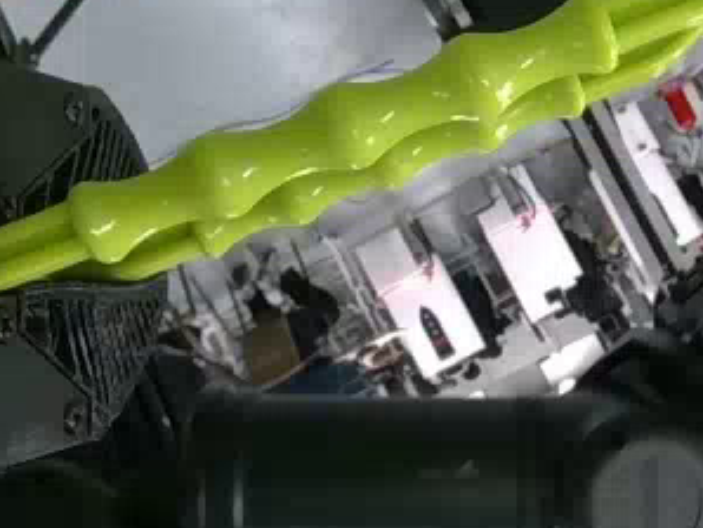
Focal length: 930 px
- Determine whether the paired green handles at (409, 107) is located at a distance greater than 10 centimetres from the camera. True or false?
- True
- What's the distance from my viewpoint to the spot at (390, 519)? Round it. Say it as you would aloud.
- Thirty-eight centimetres
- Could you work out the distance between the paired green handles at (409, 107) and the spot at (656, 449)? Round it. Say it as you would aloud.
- Twenty-seven centimetres
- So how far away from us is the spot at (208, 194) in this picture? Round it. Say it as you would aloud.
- Fifteen centimetres
